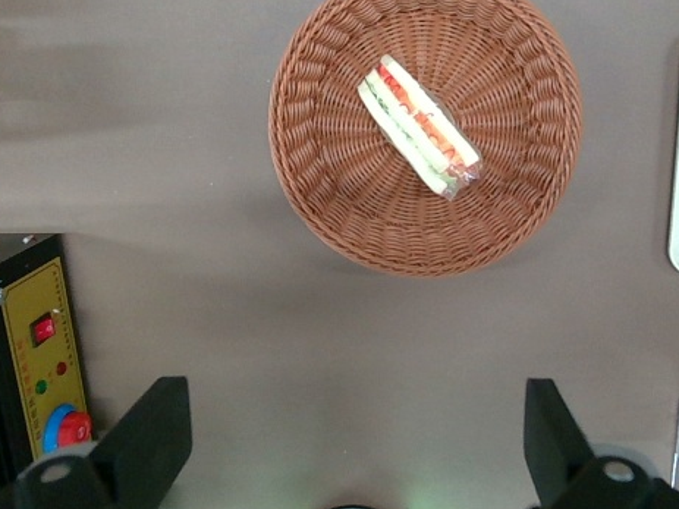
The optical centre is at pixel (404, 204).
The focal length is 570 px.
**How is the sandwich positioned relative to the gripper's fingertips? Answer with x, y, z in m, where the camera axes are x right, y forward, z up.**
[0.024, 0.330, 0.118]

